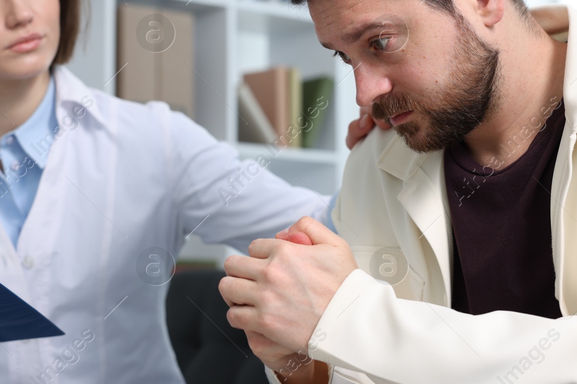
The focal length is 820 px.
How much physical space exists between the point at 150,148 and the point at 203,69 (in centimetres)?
141

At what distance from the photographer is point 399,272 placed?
1.17 metres

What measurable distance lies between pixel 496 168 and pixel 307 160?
79.2 inches

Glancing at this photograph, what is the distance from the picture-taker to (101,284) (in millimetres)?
1519

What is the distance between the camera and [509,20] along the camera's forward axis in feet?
3.54

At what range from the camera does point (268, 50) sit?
3356mm

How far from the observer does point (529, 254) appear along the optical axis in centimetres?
106

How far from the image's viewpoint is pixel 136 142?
1.59 meters

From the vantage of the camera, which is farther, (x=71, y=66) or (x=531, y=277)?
(x=71, y=66)

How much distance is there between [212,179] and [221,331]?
33 cm

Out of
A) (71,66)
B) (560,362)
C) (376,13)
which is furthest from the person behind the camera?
(71,66)

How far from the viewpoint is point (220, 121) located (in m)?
2.90

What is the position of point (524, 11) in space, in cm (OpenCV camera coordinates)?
(32, -25, 111)

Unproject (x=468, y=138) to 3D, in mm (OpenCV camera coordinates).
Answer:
(254, -75, 1157)

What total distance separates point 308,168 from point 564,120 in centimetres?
216

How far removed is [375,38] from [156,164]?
69 centimetres

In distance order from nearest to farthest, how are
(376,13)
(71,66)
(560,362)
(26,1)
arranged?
(560,362) < (376,13) < (26,1) < (71,66)

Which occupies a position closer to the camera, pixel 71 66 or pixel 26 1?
pixel 26 1

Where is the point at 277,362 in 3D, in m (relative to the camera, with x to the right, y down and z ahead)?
(-0.01, 0.20, 0.98)

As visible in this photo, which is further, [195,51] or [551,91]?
[195,51]

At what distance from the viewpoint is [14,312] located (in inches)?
45.3

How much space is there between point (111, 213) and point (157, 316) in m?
0.21

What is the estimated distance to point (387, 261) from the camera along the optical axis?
1.19 meters
